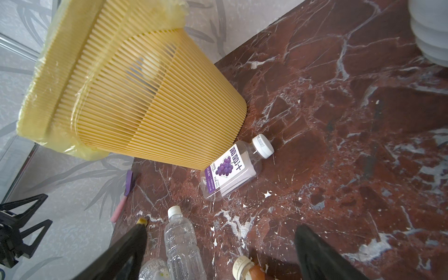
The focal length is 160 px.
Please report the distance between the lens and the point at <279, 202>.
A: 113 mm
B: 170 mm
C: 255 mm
C
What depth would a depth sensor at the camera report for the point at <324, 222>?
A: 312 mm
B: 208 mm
B
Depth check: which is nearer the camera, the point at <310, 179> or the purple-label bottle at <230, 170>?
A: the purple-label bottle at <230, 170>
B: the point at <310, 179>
B
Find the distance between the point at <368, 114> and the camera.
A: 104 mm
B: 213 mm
B
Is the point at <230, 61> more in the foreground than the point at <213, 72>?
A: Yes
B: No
B
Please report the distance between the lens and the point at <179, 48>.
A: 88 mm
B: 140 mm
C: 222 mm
C
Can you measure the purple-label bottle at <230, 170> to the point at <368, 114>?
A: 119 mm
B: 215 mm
B
